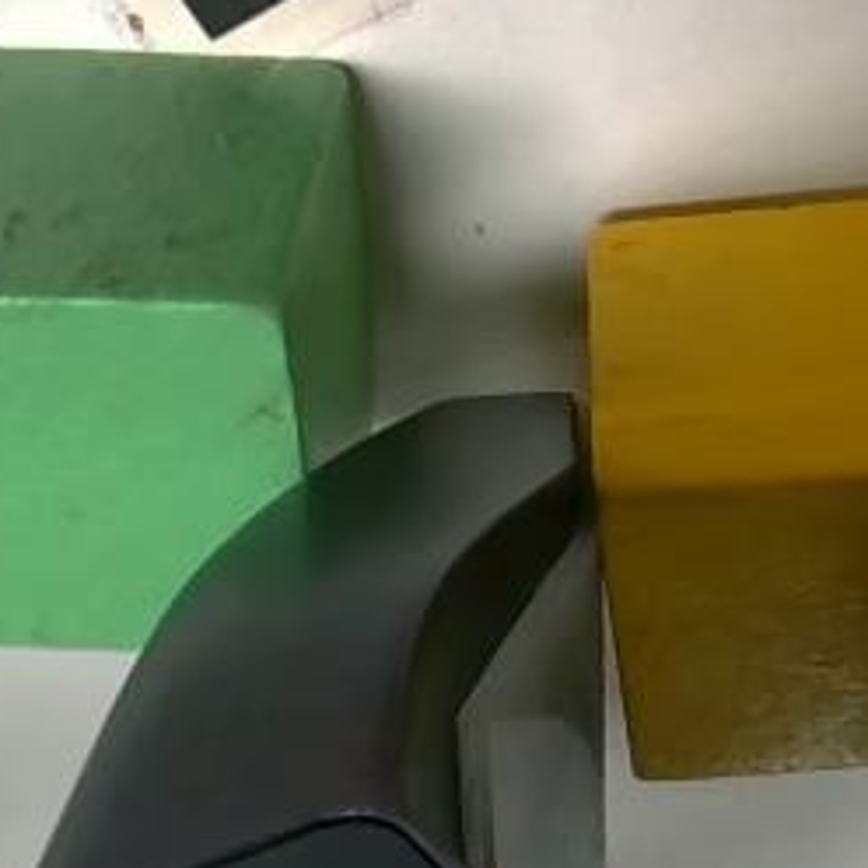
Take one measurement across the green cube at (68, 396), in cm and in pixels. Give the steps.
Physical span: about 5.4 cm
Edges: (68, 50), (68, 649)
Span in pixels = 649 - 50 = 599 px
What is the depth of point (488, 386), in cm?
15.3
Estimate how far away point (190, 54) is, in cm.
12.5
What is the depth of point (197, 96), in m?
0.120
